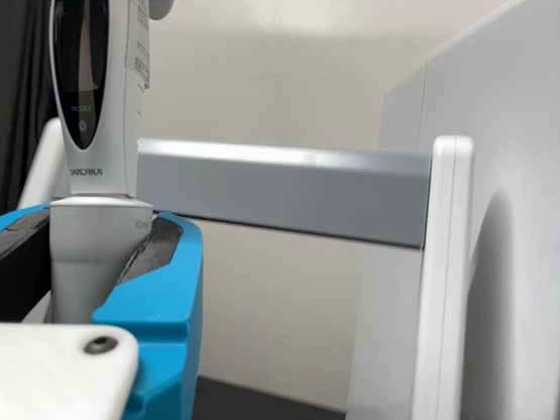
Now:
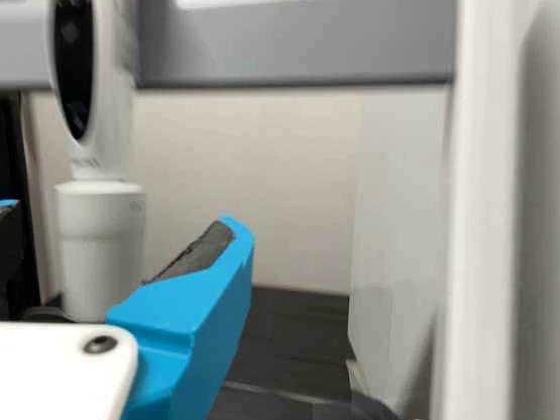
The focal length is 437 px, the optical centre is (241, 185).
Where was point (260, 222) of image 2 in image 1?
[265, 323]
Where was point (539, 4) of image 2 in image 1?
[493, 196]
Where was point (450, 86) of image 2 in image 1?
[422, 251]
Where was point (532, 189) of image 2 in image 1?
[488, 338]
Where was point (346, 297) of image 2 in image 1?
[343, 414]
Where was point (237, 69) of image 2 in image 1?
[264, 213]
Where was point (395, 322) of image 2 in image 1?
out of view
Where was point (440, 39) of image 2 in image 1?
[415, 216]
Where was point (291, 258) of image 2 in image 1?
[291, 365]
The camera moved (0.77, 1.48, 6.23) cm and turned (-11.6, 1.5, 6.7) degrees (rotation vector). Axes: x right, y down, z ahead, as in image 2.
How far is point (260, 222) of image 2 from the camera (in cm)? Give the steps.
Same point in image 1: (265, 323)
Lens distortion: small
With the camera's turn undone = (265, 323) rotated by (11.6, -1.5, -6.7) degrees = (263, 228)
Shift in y = 228 - 222 = 6 px, too small to triangulate
Depth: about 92.8 cm
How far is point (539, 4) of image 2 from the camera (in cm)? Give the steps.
Same point in image 1: (493, 196)
Lens distortion: too large to triangulate
Depth: about 18.6 cm
